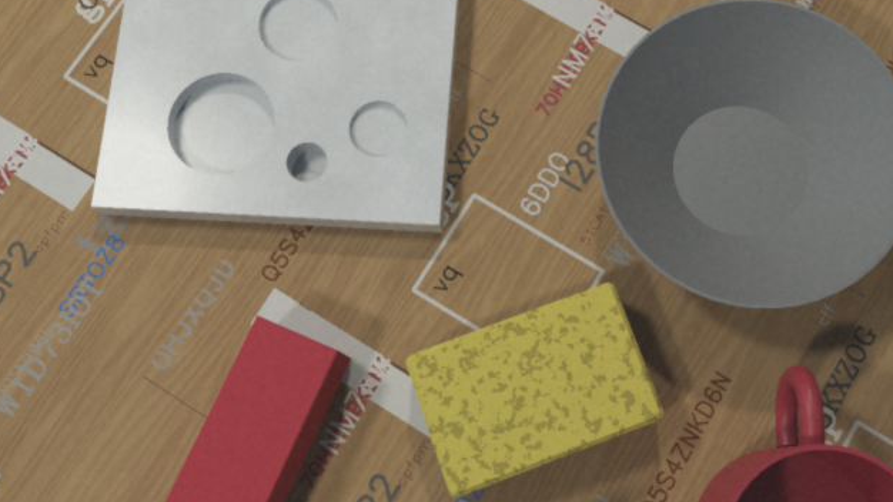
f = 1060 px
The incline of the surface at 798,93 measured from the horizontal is 44 degrees.
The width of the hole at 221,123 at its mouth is 5.2 cm.
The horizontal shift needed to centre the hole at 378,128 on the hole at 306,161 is 3.8 cm.
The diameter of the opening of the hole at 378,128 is 2.9 cm.
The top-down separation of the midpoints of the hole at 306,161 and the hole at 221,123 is 4.7 cm.
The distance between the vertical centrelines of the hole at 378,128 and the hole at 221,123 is 7.7 cm.
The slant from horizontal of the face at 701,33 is 46 degrees.
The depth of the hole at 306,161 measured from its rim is 1.4 cm.
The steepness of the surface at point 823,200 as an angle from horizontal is 44 degrees.
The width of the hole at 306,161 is 2.0 cm.
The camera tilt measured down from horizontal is 78 degrees.
